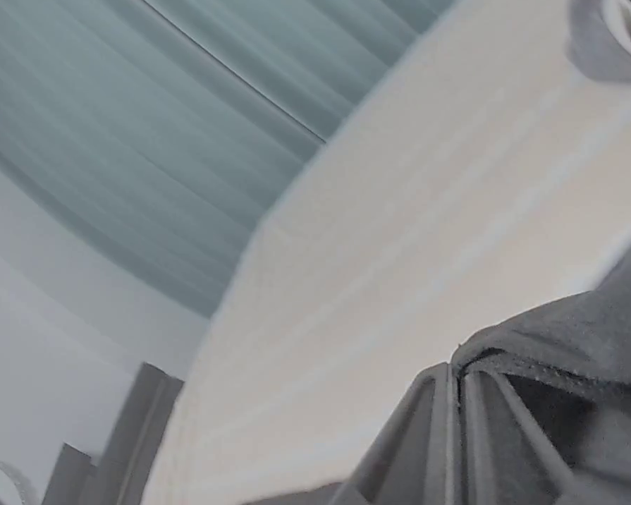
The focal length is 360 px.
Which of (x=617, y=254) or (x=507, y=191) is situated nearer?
(x=617, y=254)

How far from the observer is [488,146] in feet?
0.903

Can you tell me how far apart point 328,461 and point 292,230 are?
2.066 feet

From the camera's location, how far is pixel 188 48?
138.6cm

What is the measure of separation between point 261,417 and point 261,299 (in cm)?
33.3

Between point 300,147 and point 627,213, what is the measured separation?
1.503 m

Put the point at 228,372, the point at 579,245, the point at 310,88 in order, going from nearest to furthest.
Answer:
1. the point at 579,245
2. the point at 228,372
3. the point at 310,88

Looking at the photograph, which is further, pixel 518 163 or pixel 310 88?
pixel 310 88

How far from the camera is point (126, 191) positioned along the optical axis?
6.435ft

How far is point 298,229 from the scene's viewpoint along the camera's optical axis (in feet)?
2.625

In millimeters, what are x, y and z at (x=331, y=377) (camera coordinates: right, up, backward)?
(10, -109, -327)

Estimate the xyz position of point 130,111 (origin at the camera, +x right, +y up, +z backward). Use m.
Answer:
(-0.897, 0.598, -1.646)

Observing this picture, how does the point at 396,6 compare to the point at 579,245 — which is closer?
the point at 579,245

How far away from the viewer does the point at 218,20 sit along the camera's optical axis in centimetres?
128.3

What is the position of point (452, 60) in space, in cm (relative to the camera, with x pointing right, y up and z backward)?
(20.8, 31.0, -50.8)

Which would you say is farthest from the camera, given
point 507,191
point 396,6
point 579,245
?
point 396,6

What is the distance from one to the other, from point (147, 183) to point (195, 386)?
4.282 feet

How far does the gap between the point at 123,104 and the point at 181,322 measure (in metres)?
1.395

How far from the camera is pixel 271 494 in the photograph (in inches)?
12.49

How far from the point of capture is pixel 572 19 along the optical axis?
16.6 centimetres

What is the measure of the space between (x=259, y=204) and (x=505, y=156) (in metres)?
1.641

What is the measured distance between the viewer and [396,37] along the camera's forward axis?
1.153 metres

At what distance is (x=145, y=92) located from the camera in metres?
1.566
